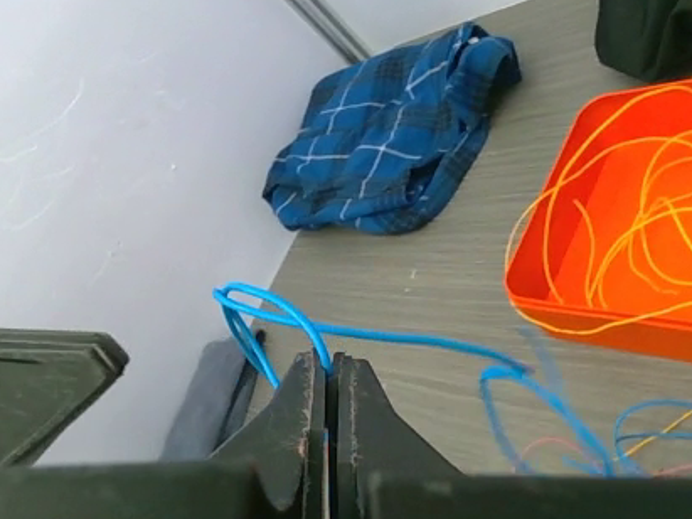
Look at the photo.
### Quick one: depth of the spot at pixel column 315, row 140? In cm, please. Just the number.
82.9

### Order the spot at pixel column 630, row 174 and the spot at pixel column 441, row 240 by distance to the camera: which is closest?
spot at pixel column 630, row 174

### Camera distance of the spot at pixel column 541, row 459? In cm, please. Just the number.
44.2

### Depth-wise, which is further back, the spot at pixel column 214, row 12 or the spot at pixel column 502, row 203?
spot at pixel column 214, row 12

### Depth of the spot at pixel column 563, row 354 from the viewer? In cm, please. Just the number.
47.7

